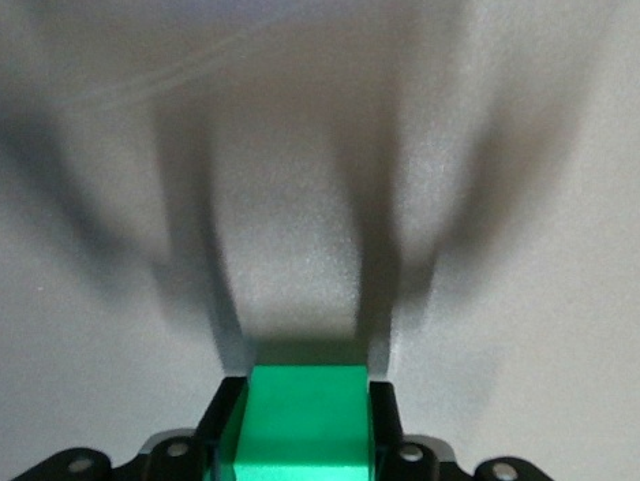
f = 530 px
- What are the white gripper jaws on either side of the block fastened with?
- The jaws are black rather than white, and they have round, silvery screw or bolt heads on them.
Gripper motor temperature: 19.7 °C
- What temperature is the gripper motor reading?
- 19.7 °C
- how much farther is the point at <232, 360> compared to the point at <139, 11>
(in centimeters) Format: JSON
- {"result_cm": 5.8}
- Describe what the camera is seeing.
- A bright green block sits between the black jaws of a gripper, in front of a plain greyish surface streaked with soft shadows.
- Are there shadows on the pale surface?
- Yes, several dark, blurry shadows fall across it.
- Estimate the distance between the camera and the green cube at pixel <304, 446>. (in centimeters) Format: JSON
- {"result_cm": 13.2}
